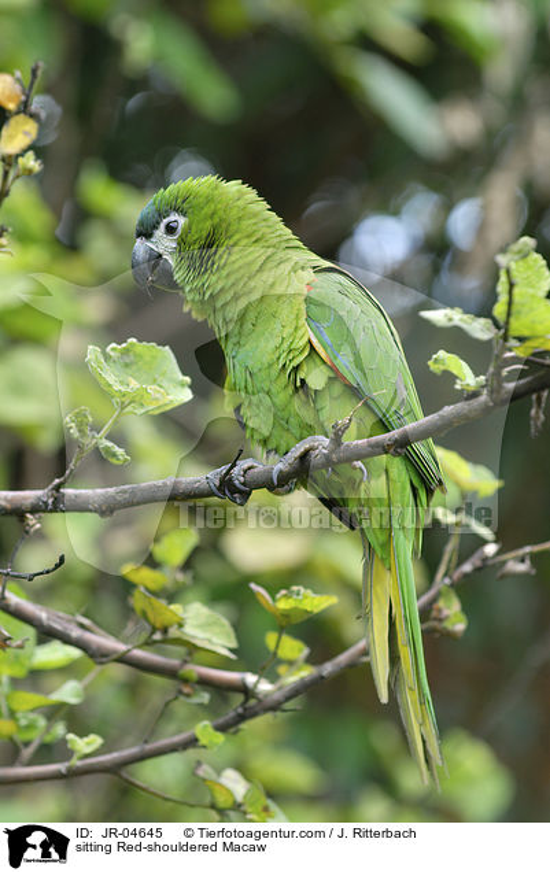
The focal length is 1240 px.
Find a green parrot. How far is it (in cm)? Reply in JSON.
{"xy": [305, 394], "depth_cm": 57.6}
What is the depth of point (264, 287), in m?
0.554
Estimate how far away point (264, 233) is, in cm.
53.6
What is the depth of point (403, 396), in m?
0.513
